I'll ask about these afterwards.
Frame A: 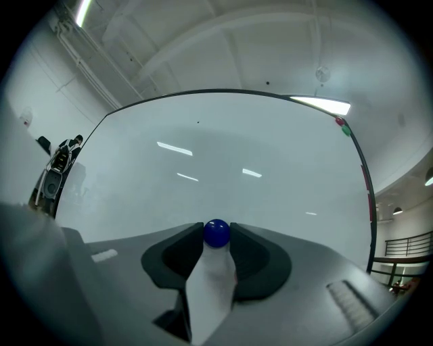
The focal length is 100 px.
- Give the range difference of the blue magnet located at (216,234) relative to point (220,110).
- About -8.5cm
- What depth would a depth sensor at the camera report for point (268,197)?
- About 10.0cm
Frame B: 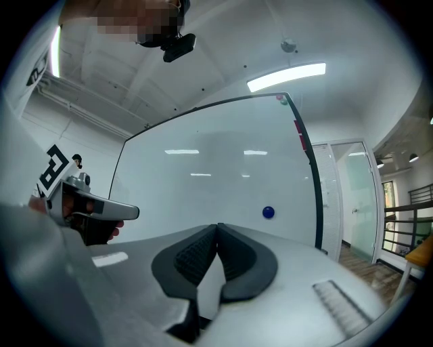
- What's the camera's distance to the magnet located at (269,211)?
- About 23.1cm
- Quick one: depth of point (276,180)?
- About 24.8cm
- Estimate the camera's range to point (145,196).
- About 39.5cm
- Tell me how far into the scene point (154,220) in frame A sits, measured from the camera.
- About 10.1cm
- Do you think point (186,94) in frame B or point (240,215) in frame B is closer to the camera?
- Point (240,215) in frame B
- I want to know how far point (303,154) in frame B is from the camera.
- About 23.8cm
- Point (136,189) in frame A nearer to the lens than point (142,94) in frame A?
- Yes
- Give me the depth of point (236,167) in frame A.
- About 12.0cm
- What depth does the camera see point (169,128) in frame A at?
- About 17.4cm
